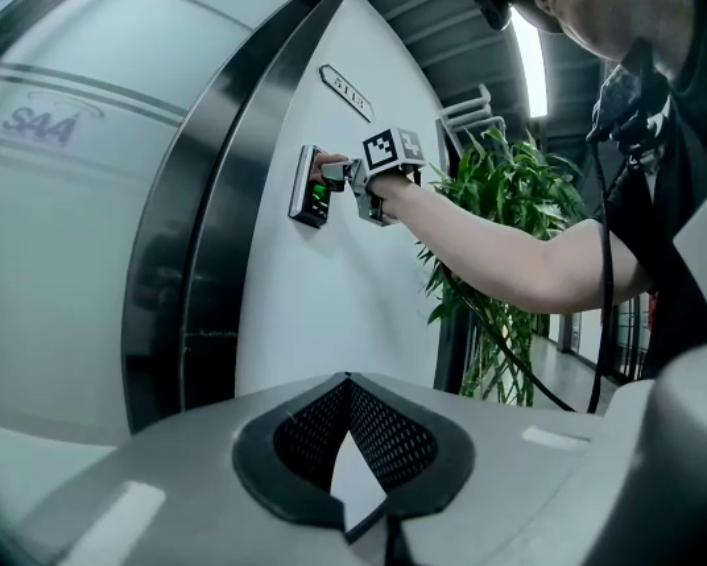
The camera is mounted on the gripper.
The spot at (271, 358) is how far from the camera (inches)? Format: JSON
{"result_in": 14.1}
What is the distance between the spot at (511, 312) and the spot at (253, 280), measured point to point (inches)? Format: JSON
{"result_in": 29.2}
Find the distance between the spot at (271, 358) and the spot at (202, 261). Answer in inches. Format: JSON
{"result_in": 8.5}
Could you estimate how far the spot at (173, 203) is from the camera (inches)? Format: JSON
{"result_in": 9.5}
